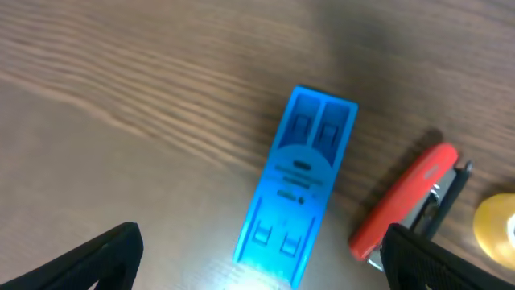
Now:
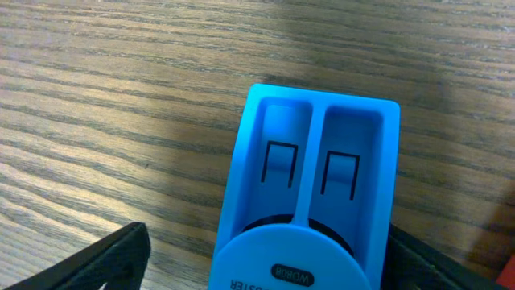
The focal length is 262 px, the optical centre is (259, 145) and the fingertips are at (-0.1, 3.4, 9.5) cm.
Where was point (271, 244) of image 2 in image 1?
[293, 152]
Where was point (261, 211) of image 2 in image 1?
[290, 143]
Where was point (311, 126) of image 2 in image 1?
[318, 110]
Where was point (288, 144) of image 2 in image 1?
[306, 117]
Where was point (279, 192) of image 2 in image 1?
[299, 138]
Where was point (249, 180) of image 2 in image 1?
[286, 133]
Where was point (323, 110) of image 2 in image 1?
[324, 104]
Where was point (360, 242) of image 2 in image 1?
[330, 160]
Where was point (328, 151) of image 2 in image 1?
[324, 122]
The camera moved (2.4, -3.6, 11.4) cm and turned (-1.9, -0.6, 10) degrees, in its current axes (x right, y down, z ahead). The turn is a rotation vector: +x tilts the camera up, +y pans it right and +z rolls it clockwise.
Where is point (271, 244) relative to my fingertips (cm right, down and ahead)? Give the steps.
Same point in image 1: (293, 152)
Lens distortion: small
Without the rotation = (293, 152) rotated by (1.9, 0.6, -10) degrees = (296, 137)
Disparity in y = 137 - 244 = -107 px
Pixels from centre = 137 - 145 = -8 px
Depth = (focal length × move down - pixels from centre × move ahead) / disparity = (262 × (-3.6) - (-8) × 11.4) / (-107) = (-943.2 - (-91.2)) / (-107) = -852 / (-107) = 8.0 cm
Right of the camera = (x - centre x) × depth / focal length = (271 - 259) × 8.0 / 262 = 0.4 cm
Down from the camera = (y - centre y) × depth / focal length = (244 - 145) × 8.0 / 262 = 3.0 cm
Offset = (right, down, depth) - fingertips = (0.4, 3.0, 8.0) - (-0.1, 3.4, 9.5) = (0.5, -0.4, -1.5) cm
Would the fingertips close on that exact spot? maybe
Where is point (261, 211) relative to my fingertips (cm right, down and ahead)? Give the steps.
Same point in image 1: (290, 143)
Lens distortion: small
Without the rotation = (290, 143) rotated by (1.9, 0.6, -10) degrees = (291, 129)
Disparity in y = 129 - 211 = -82 px
Pixels from centre = 129 - 145 = -16 px
Depth = (focal length × move down - pixels from centre × move ahead) / disparity = (262 × (-3.6) - (-16) × 11.4) / (-82) = (-943.2 - (-182.4)) / (-82) = -760.8 / (-82) = 9.3 cm
Right of the camera = (x - centre x) × depth / focal length = (261 - 259) × 9.3 / 262 = 0.1 cm
Down from the camera = (y - centre y) × depth / focal length = (211 - 145) × 9.3 / 262 = 2.3 cm
Offset = (right, down, depth) - fingertips = (0.1, 2.3, 9.3) - (-0.1, 3.4, 9.5) = (0.2, -1.1, -0.2) cm
Would the fingertips close on that exact spot? maybe
